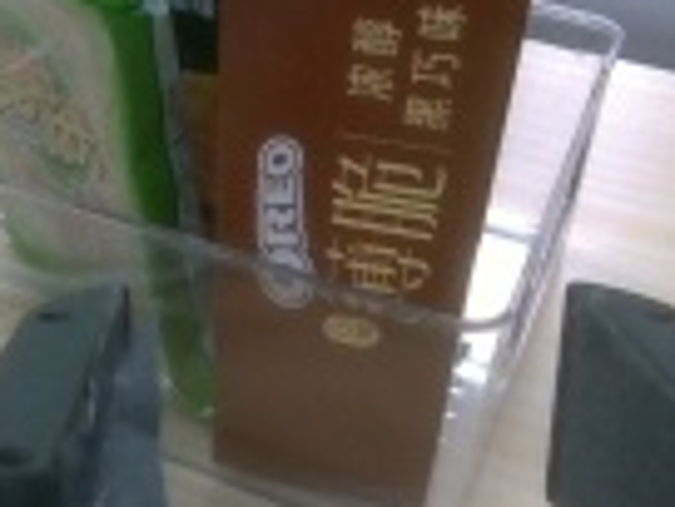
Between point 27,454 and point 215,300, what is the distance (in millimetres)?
164

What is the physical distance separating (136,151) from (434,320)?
2.78 inches

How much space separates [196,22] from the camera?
26.0 centimetres

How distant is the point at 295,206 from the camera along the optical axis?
0.22m

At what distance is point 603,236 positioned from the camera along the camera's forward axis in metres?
0.38

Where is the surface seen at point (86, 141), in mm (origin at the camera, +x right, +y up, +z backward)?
(-56, 25, -240)

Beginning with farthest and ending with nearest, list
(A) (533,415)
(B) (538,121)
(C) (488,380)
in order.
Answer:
1. (B) (538,121)
2. (A) (533,415)
3. (C) (488,380)

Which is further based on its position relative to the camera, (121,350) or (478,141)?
(478,141)

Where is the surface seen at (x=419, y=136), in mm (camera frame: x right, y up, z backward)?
(15, 21, -201)

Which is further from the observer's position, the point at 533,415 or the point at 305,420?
the point at 533,415

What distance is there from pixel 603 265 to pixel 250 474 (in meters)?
0.15

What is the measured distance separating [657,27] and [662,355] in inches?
80.83

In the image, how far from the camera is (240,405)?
0.837 feet

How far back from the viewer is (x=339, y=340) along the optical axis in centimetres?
23.2

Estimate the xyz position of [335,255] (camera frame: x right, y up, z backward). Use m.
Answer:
(-0.001, -0.001, -0.221)

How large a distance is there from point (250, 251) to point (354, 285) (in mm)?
23

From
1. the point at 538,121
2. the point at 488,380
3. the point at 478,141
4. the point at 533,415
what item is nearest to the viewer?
the point at 478,141

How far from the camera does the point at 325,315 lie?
22.8 centimetres

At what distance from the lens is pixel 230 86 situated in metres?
0.20

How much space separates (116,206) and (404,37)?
0.284 feet

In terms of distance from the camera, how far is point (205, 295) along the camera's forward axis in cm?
23.6

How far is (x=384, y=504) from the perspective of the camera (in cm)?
26.3
